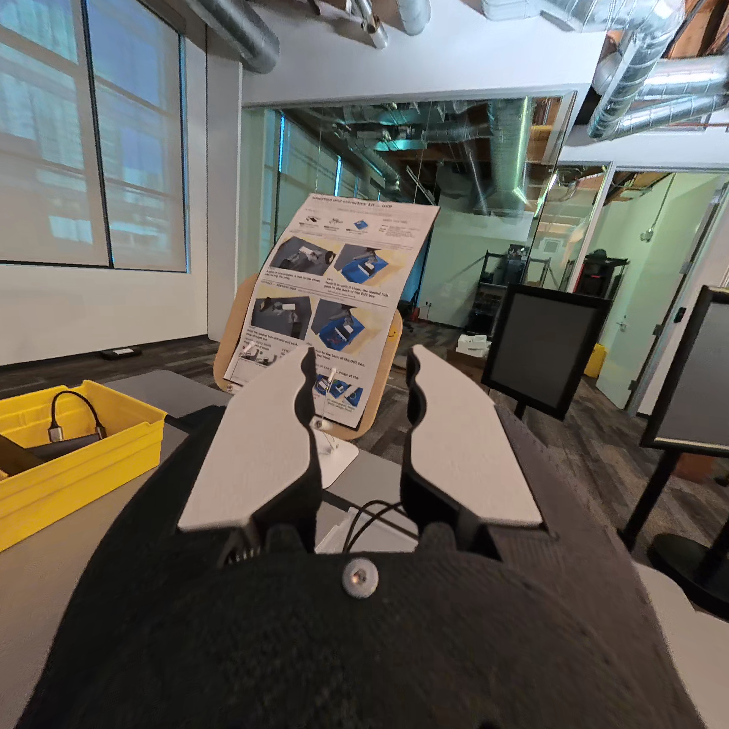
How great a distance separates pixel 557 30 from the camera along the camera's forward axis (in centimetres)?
195.5

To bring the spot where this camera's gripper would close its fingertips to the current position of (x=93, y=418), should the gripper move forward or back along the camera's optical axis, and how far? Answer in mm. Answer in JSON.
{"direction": "forward", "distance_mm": 444}

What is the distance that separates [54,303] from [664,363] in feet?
18.113

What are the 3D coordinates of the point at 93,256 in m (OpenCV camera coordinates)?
(-2.237, -0.894, 2.522)

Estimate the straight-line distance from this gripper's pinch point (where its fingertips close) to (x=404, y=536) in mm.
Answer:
439

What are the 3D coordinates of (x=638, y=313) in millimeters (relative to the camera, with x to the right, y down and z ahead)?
(3272, -609, 3648)

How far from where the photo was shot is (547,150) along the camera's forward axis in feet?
10.173

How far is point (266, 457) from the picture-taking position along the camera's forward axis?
76 mm

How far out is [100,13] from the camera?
222.1cm

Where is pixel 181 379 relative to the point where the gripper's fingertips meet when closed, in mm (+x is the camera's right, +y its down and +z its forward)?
(-517, 50, 721)

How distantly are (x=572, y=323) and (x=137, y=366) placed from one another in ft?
10.103

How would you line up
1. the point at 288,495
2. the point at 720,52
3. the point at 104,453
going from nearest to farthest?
the point at 288,495, the point at 104,453, the point at 720,52

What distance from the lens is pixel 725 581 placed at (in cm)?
129.0

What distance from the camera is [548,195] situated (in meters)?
4.025

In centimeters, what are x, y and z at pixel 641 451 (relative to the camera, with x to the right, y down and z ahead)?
(229.0, 71.7, 252.9)

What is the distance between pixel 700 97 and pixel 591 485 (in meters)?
2.980

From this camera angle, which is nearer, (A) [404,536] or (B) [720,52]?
(A) [404,536]

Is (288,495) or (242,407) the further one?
(242,407)

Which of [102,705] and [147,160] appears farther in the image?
[147,160]

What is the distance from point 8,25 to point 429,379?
351.7 cm

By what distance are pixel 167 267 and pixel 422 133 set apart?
11.082 feet

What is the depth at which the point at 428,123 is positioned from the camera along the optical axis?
3.615 meters

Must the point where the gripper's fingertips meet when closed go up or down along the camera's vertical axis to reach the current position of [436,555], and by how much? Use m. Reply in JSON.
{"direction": "down", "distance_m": 0.040}

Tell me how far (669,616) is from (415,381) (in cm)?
61.9

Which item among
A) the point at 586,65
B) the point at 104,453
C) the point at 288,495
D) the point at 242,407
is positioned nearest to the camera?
the point at 288,495

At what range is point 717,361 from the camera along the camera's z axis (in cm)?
55.9

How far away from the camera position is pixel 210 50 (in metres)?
2.816
